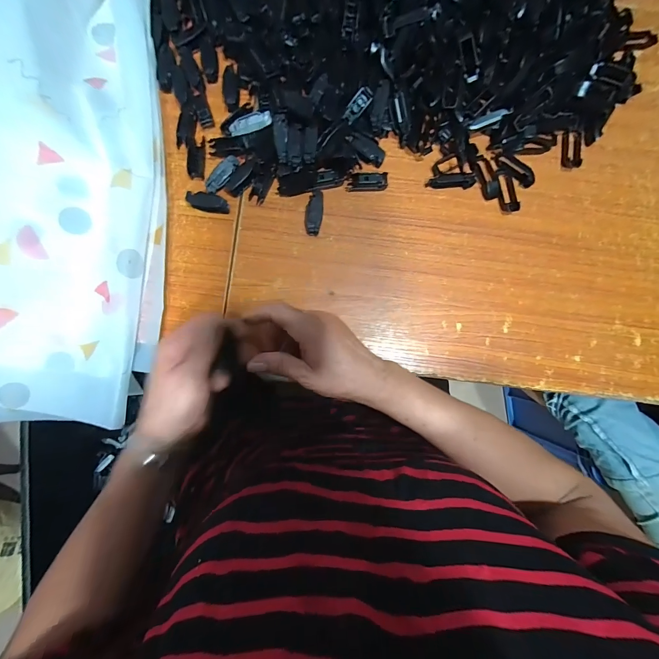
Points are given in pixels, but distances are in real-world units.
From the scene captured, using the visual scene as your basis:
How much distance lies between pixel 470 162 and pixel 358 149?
137 millimetres

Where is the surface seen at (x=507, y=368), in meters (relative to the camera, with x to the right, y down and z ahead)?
(0.210, 0.046, 0.363)

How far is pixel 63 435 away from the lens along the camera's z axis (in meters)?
0.67

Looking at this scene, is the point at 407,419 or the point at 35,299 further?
the point at 35,299

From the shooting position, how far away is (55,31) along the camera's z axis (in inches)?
12.92

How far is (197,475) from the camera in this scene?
405 millimetres

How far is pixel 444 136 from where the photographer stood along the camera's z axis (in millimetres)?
371

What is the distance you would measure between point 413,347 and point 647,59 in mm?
471

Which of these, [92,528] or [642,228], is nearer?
[92,528]

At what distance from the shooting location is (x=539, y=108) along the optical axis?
356mm

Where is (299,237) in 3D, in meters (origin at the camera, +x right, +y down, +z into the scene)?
(-0.036, -0.112, 0.374)

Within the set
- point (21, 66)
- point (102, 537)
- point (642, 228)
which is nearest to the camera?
point (102, 537)

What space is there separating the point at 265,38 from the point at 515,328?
1.444ft

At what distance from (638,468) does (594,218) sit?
440 mm

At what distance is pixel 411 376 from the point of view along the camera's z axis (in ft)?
1.00

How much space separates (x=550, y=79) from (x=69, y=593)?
2.227ft

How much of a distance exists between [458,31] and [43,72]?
1.452ft

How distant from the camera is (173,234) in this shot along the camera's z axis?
373mm

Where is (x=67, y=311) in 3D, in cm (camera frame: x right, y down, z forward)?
(-29.6, -2.0, 34.8)

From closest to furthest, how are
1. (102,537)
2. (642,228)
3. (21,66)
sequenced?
1. (102,537)
2. (21,66)
3. (642,228)

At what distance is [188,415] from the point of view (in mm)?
280

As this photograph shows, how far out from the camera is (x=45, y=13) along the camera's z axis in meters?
0.32
